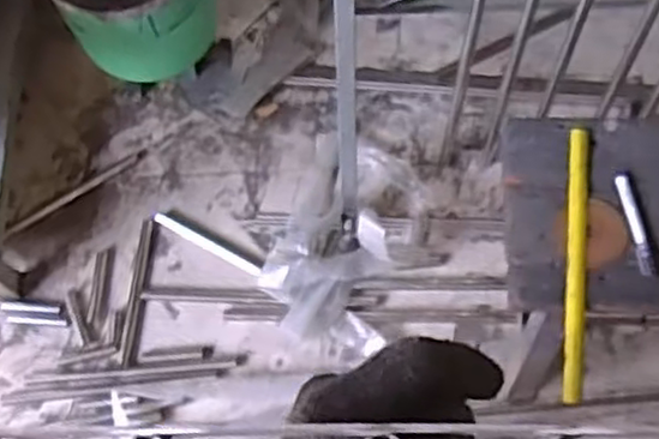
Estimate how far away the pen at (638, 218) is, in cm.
101.4
